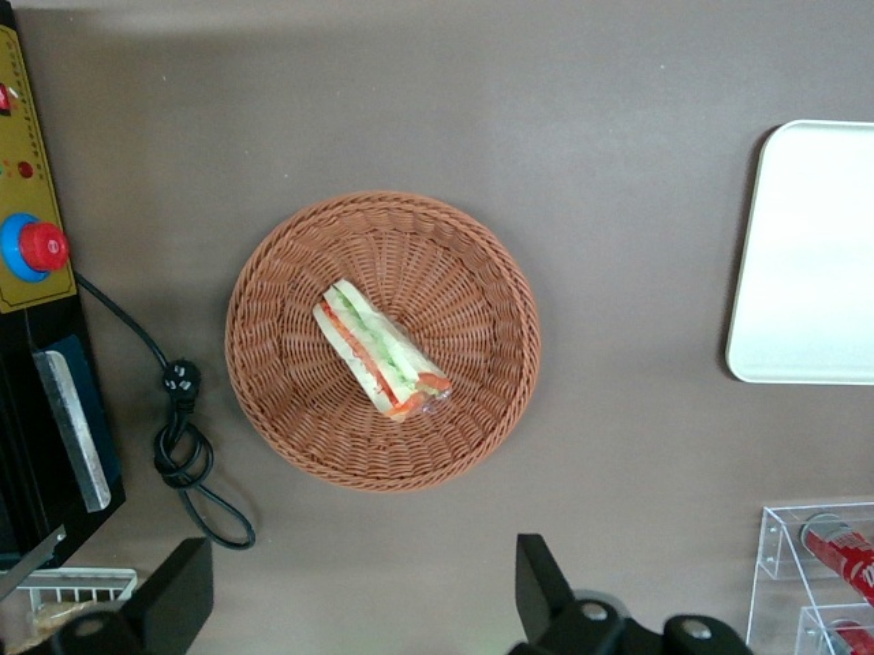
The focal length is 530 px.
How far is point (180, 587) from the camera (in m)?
0.118
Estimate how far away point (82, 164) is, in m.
0.501
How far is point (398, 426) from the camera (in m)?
0.562
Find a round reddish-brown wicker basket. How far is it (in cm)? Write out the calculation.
Position in the image: (279, 287)
Edge pixels: (229, 376), (536, 308)
Size in pixels = sqrt((536 - 229)^2 + (376 - 308)^2) = 314 px
True size ≈ 29.4 cm
Depth = focal length * true size / size in pixels = 530 * 29.4 / 314 = 49.6 cm
